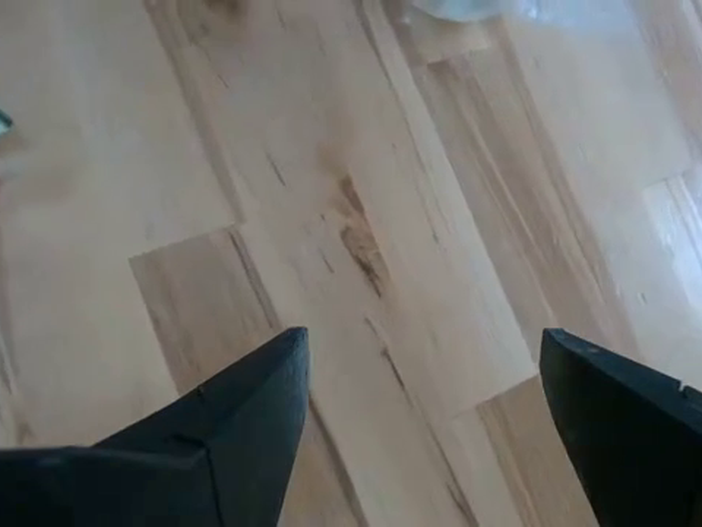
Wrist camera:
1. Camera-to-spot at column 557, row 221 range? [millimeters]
206
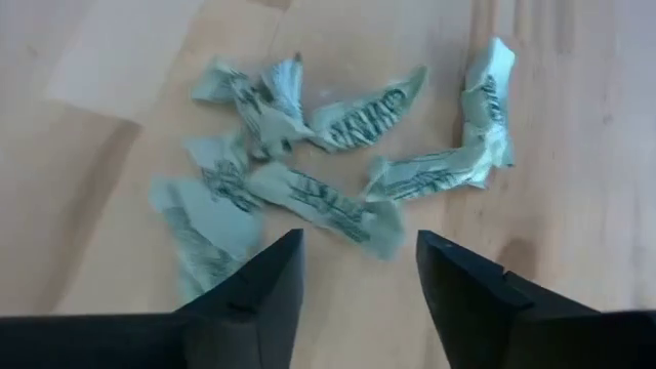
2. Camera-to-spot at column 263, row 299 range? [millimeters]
63
